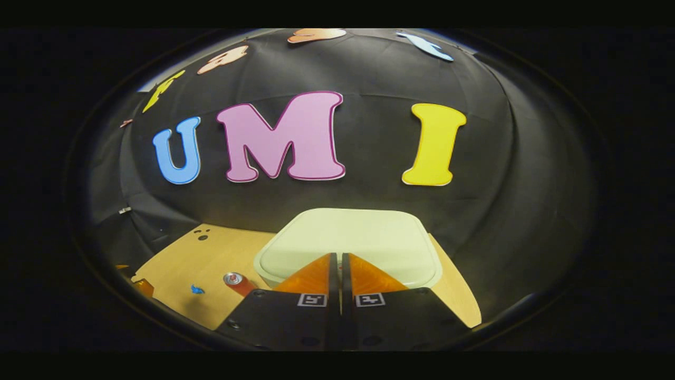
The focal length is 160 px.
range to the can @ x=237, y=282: 26.1 cm
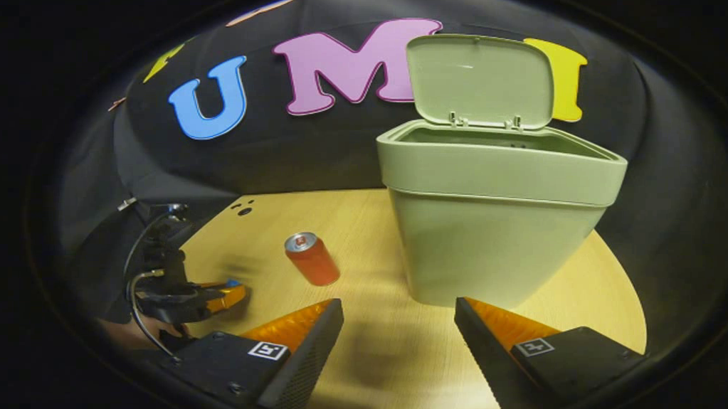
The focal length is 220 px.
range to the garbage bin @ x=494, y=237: 16.6 cm
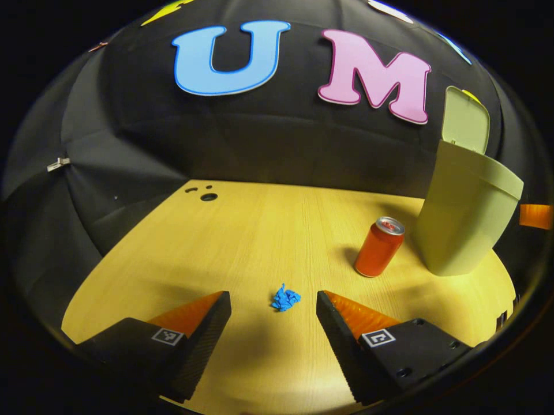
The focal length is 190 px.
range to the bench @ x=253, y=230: 41.0 cm
